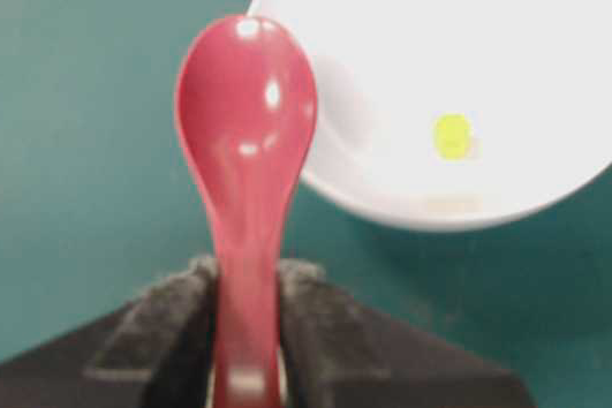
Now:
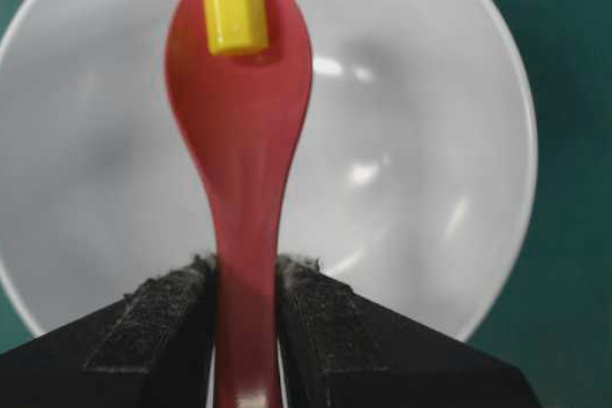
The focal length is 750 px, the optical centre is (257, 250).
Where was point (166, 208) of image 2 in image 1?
[350, 125]
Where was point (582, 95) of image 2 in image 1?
out of view
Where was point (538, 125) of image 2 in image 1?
out of view
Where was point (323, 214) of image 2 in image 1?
[472, 142]
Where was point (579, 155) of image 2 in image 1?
out of view
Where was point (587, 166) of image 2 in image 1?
out of view
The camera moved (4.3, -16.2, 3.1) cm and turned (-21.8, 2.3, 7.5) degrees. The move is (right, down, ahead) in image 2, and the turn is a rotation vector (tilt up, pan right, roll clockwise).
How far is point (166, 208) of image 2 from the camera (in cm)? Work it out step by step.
Match in image 1: (350, 125)
Lens distortion: small
Without the rotation = (350, 125) rotated by (21.8, -2.3, -7.5) degrees = (291, -215)
Parallax in y = -215 - 208 = -423 px
Pixels from centre = -215 - 250 = -465 px
Depth = (focal length · move down - pixels from centre · move ahead) / parallax = (750 · (-16.2) - (-465) · 3.1) / (-423) = (-12150 - (-1441.5)) / (-423) = -10708.5 / (-423) = 25.3 cm
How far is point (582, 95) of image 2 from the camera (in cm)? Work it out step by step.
Match in image 1: out of view, so can't triangulate
Depth by eye ≈ 26.3 cm
